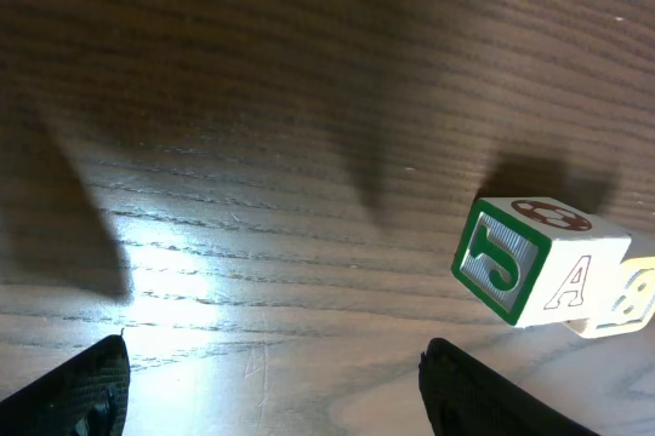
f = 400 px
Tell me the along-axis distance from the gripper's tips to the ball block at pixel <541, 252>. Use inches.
0.3 in

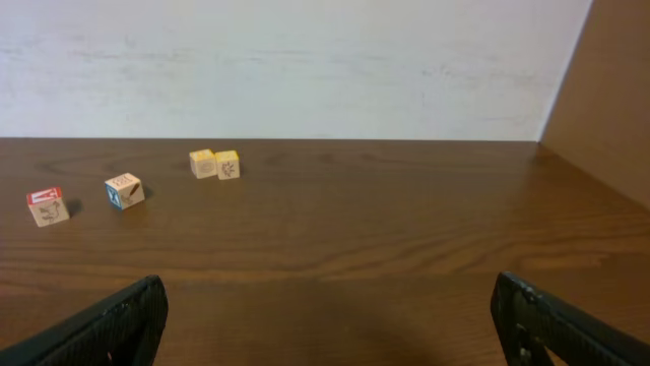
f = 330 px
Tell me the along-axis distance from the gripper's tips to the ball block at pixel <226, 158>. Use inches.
14.4 in

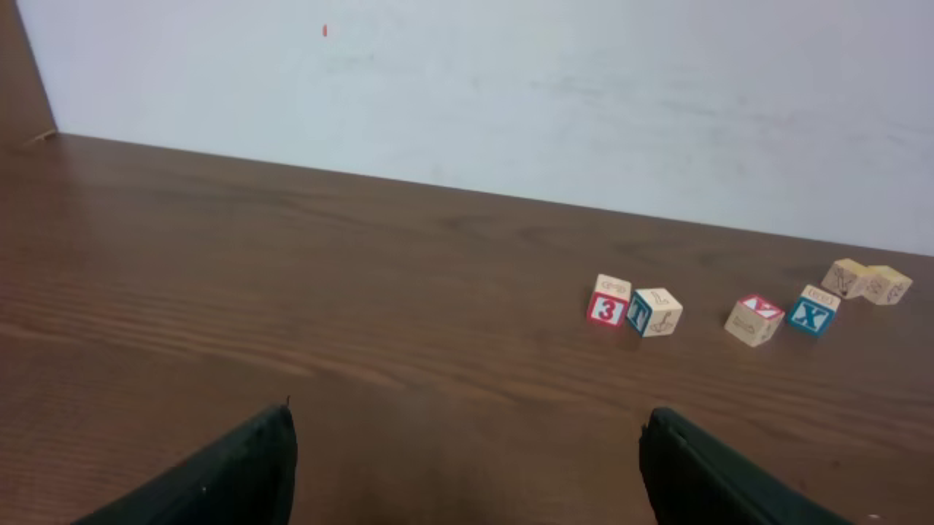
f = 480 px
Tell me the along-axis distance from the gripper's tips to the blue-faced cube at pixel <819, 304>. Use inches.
11.4 in

